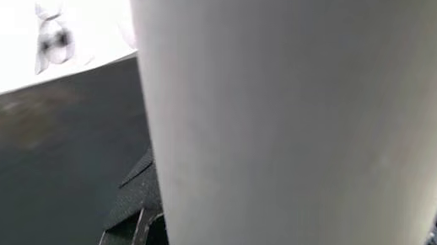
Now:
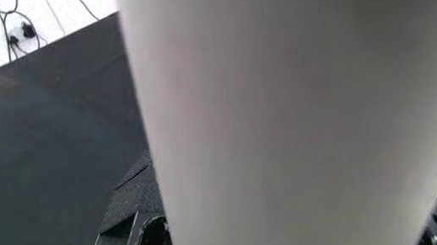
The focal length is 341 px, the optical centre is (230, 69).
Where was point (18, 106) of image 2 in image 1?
[92, 133]
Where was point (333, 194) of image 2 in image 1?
out of view
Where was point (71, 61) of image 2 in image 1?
hidden
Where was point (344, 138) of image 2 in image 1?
out of view
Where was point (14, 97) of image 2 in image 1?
[87, 121]
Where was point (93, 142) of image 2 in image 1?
hidden
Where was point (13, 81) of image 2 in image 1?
[84, 101]
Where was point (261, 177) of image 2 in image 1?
out of view
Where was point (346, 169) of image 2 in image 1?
out of view
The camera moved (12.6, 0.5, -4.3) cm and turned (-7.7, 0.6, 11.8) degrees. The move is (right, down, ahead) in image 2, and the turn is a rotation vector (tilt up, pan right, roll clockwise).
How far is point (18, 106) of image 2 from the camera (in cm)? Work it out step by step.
Same point in image 1: (92, 133)
Lens distortion: small
Corrected for the turn = (92, 133) rotated by (7.7, -0.6, -11.8) degrees = (102, 114)
Disparity in x = 102 - 18 = 84 px
Pixels from centre = 102 - 230 = -128 px
Depth = (focal length × move right - pixels from centre × move ahead) / disparity = (341 × 12.6 - (-128) × (-4.3)) / 84 = (4296.6 - 550.4) / 84 = 3746.2 / 84 = 44.6 cm
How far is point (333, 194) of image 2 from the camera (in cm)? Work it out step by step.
Same point in image 1: out of view, so can't triangulate
Depth ≈ 5.3 cm
